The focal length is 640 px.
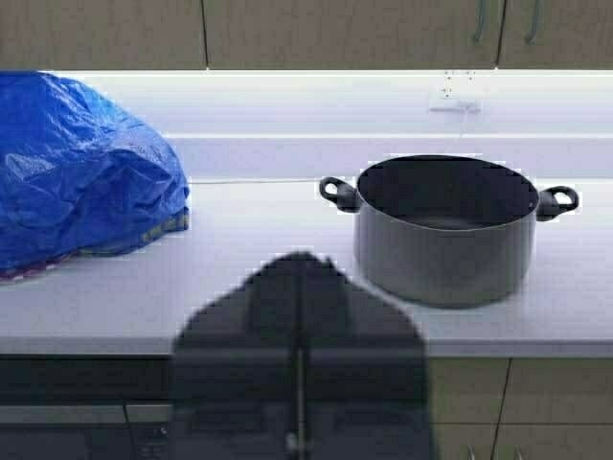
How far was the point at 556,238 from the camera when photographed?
3.498 ft

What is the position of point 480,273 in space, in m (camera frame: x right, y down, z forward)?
(0.237, 0.035, 0.857)

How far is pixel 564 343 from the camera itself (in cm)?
82.4

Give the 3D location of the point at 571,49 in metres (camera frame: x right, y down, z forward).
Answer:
(0.372, -0.277, 0.884)

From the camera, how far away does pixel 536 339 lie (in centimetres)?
82.4

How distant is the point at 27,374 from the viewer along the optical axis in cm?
91.4

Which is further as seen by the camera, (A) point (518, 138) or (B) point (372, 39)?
(A) point (518, 138)

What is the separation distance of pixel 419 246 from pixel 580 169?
0.62 meters

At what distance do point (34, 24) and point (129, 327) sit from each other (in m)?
0.44

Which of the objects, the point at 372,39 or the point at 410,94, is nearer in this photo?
the point at 372,39

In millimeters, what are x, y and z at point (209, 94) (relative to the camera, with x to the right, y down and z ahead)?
(-185, -297, 1230)

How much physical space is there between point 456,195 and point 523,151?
0.965ft

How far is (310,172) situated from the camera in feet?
4.23

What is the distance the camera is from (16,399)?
3.082 ft

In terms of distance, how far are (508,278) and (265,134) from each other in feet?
1.94

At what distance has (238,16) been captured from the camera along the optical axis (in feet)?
2.85

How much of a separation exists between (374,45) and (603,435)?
2.150ft

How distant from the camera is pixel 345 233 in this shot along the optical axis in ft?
3.56

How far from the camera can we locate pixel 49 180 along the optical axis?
96.1cm

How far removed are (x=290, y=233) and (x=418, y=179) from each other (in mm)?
234
